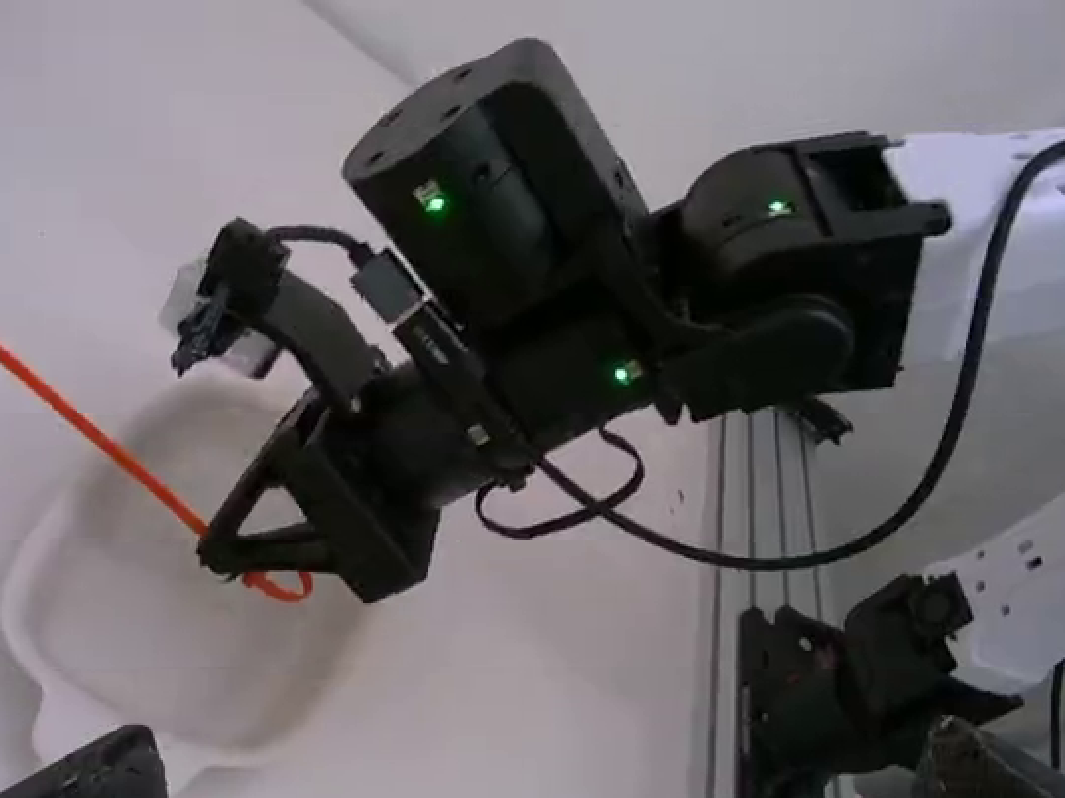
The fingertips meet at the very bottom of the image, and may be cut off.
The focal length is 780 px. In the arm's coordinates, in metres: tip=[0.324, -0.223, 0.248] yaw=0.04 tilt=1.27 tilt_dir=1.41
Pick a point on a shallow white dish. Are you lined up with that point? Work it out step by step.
Shallow white dish: pixel (127, 634)
Where the gripper would land if lowered straight down: below the picture
Error right in the picture ≈ -0.047 m
Error up in the picture ≈ 0.151 m
Picture right, in the arm's axes = (cos(yaw), sin(yaw)) = (cos(0.04), sin(0.04)) = (0.999, 0.040)
Picture up, in the arm's axes = (-sin(yaw), cos(yaw)) = (-0.040, 0.999)
Move = error right × picture right + error up × picture up = -0.047 × (0.999, 0.040) + 0.151 × (-0.040, 0.999) = (-0.053, 0.149) m
Target = tip + move = (0.324, -0.223) + (-0.053, 0.149) = (0.271, -0.074) m
Length of the move = √((-0.053)² + 0.149²) = 0.158 m
Lined up (within 0.02 m)? 0.158 ≥ 0.02, so no
